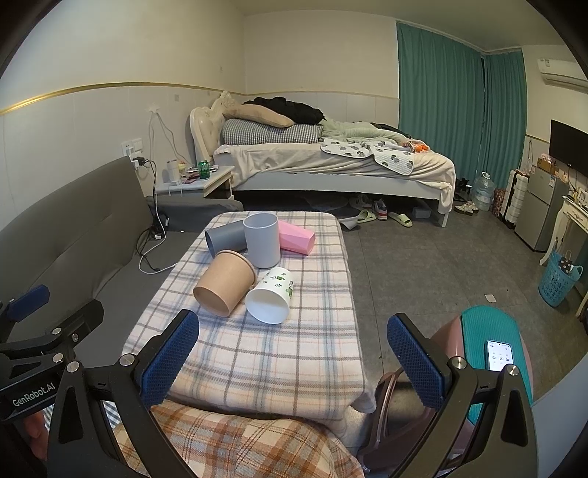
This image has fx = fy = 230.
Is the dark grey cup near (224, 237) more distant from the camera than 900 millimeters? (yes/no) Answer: No
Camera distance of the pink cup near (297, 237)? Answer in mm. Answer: 502 millimeters
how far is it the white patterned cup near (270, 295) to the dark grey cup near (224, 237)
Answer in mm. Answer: 219 millimeters
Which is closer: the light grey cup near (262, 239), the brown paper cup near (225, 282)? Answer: The brown paper cup
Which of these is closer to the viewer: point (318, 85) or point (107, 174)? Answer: Point (107, 174)
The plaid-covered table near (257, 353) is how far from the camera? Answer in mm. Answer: 306 millimeters
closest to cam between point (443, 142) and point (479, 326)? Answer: Point (479, 326)
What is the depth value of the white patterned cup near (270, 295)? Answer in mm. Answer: 333 millimeters
